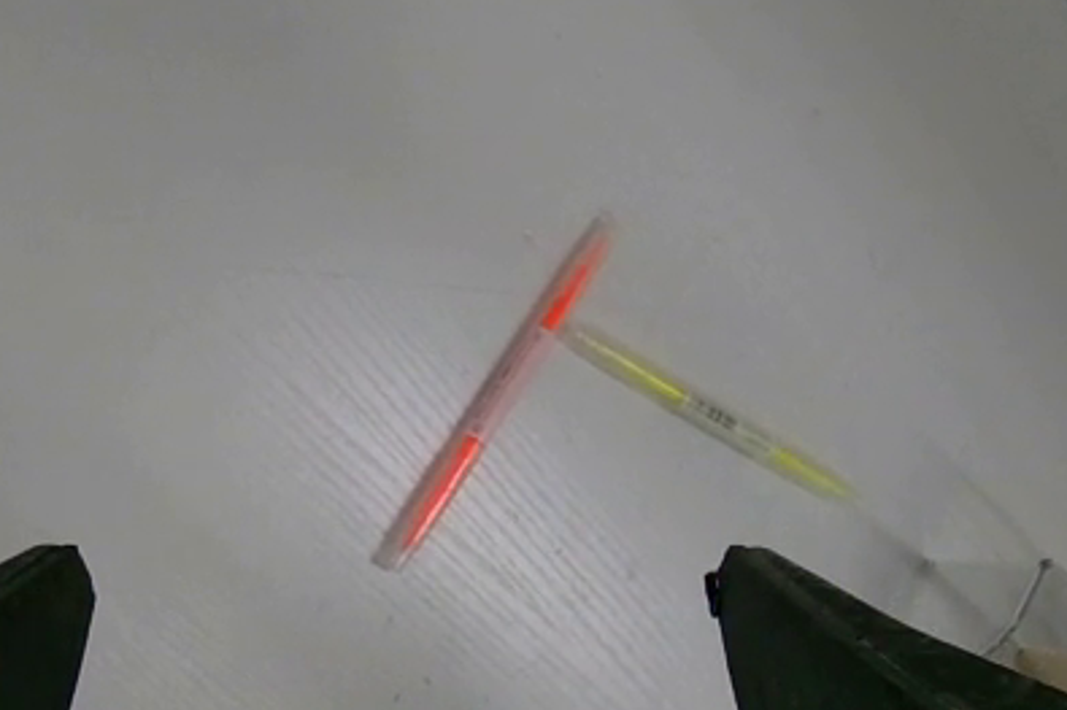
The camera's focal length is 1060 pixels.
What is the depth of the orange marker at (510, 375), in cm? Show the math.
Actual size ≈ 15.6 cm
Opposite edges: (384, 569), (610, 223)
Apparent size = √((610 − 384)² + (569 − 223)²) = 413 px
Distance = focal length × actual size ÷ apparent size = 1060 × 15.6 ÷ 413 = 40.0 cm
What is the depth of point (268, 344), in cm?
35.0
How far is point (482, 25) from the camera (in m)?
0.380
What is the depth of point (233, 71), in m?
0.345
